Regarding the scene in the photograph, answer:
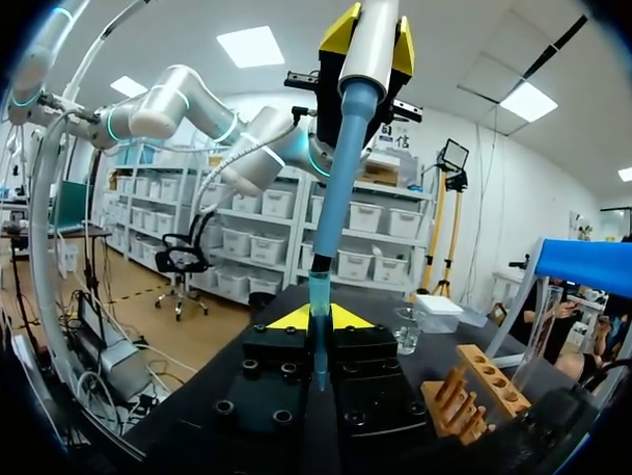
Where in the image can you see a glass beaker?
(406, 332)

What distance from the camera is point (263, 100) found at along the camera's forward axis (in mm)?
2440

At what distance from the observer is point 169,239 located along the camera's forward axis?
2099mm

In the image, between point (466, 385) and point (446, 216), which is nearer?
point (466, 385)

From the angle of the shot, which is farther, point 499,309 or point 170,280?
point 170,280

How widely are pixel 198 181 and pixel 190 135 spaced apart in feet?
3.823

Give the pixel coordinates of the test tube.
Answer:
[319,342]

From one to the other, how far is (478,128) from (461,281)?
6.593 feet

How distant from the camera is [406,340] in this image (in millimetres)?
357

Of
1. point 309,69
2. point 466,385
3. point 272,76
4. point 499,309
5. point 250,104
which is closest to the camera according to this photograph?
point 466,385

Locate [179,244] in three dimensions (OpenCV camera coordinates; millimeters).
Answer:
(-1520, 98, 2094)

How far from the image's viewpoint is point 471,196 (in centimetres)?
209.2

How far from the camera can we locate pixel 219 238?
2.089 meters

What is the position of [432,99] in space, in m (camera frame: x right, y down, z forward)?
(1.373, -1.618, 1.943)

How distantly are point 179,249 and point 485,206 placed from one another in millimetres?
3222

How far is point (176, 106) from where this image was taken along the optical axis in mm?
354

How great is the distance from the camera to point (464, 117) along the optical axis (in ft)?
6.719

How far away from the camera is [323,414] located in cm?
20.7

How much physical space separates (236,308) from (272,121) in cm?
207.0
